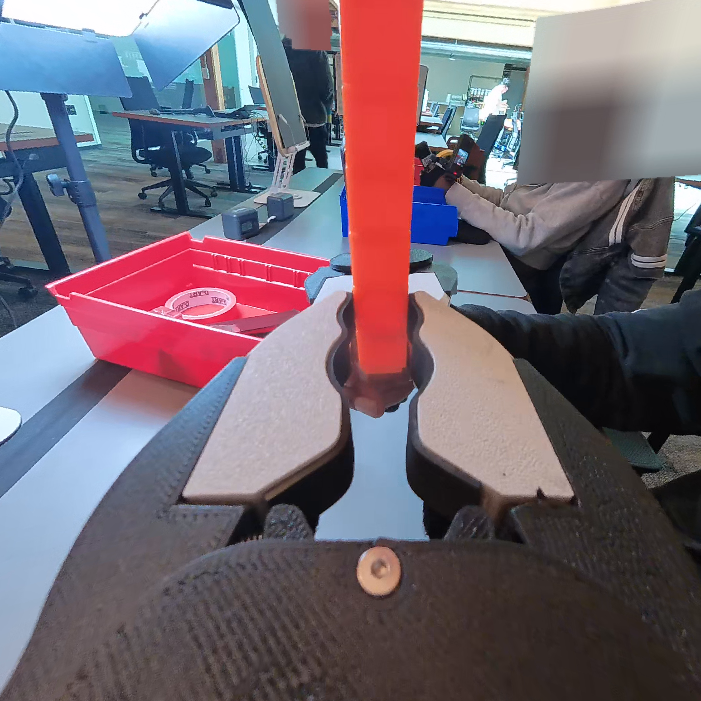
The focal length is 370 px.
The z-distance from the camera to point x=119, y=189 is 381 cm.
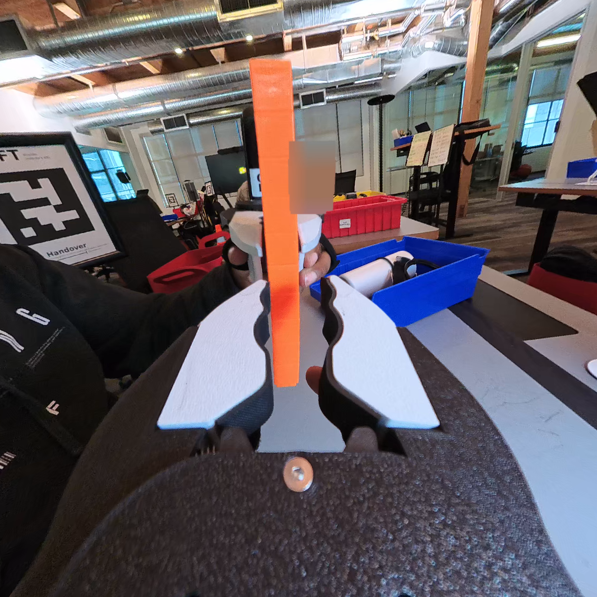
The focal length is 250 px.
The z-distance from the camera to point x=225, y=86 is 456 cm.
